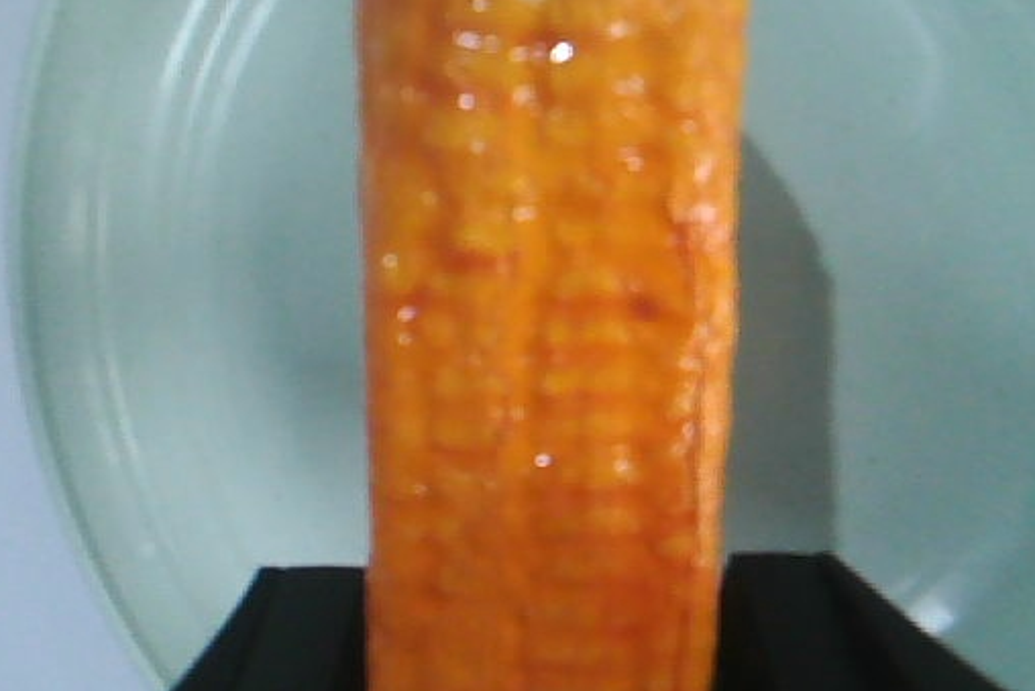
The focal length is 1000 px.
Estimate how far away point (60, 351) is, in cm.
16.8
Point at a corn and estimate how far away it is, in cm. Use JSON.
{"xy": [551, 41], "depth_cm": 8.4}
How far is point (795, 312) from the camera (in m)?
0.151
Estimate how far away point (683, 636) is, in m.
0.098
